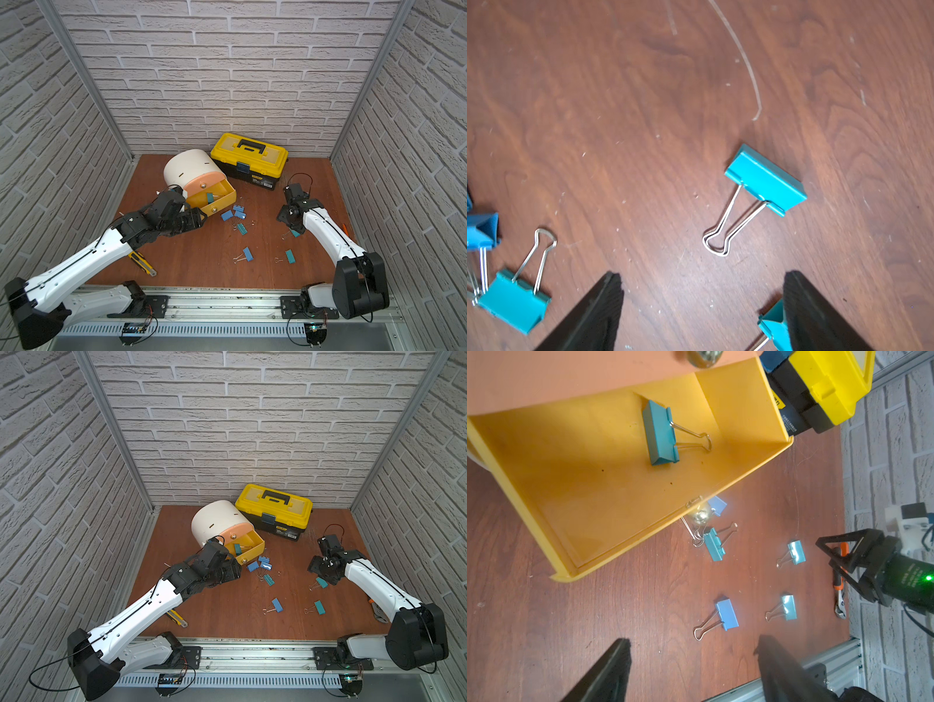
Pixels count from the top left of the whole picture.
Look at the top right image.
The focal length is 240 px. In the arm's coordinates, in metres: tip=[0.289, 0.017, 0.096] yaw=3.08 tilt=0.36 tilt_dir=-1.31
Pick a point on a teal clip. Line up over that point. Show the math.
Teal clip: pixel (765, 182)
Going straight down, the gripper lands at: (719, 207)
Error right in the picture ≈ 0.032 m
Error up in the picture ≈ 0.023 m
Picture right, in the arm's axes = (cos(yaw), sin(yaw)) = (cos(3.08), sin(3.08)) = (-0.998, 0.062)
Picture up, in the arm's axes = (-sin(yaw), cos(yaw)) = (-0.062, -0.998)
Move = error right × picture right + error up × picture up = 0.032 × (-0.998, 0.062) + 0.023 × (-0.062, -0.998) = (-0.033, -0.021) m
Goal = tip + move = (0.289, 0.017) + (-0.033, -0.021) = (0.256, -0.004) m
Length of the move = √((-0.033)² + (-0.021)²) = 0.039 m
Lined up before moving (within 0.02 m)? 0.039 ≥ 0.02, so no
